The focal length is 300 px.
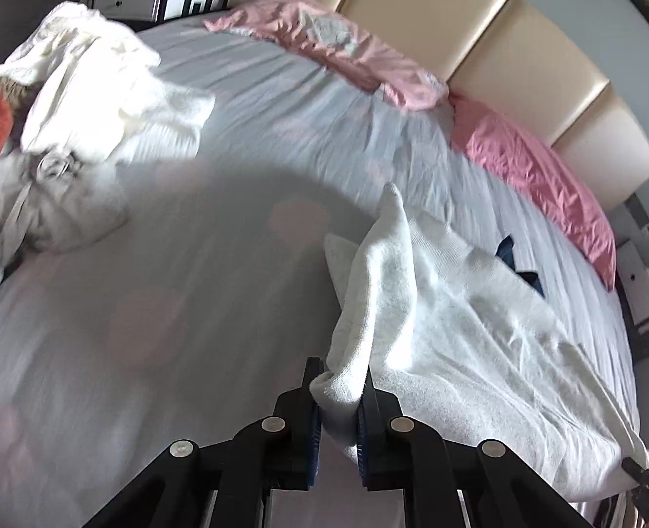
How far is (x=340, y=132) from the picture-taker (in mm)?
442

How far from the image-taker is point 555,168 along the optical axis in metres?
0.629

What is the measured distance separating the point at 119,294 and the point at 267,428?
20.5cm

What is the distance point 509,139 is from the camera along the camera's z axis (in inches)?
24.60

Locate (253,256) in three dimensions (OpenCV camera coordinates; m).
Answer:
(-0.066, -0.007, 0.268)

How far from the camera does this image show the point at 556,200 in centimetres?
62.2

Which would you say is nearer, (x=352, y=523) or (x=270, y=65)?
(x=352, y=523)

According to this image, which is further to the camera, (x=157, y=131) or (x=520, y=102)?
(x=520, y=102)

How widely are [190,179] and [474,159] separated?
61.3 cm

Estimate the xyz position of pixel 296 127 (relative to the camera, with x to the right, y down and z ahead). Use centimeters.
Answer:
(-4.2, -20.4, 40.9)

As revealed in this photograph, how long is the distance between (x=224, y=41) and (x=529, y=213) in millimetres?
864

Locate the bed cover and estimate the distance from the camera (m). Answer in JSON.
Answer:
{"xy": [189, 299], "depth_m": 0.225}

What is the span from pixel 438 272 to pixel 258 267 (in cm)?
16.5

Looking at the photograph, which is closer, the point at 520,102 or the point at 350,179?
the point at 350,179

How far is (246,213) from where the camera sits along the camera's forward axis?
0.957 feet

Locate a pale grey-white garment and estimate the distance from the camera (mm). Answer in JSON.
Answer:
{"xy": [457, 339], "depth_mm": 240}

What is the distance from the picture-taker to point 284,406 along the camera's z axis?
0.273 ft

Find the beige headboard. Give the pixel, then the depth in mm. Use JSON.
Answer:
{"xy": [481, 56], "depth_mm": 715}

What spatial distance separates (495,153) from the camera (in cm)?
61.7

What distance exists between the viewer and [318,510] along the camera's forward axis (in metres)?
0.163
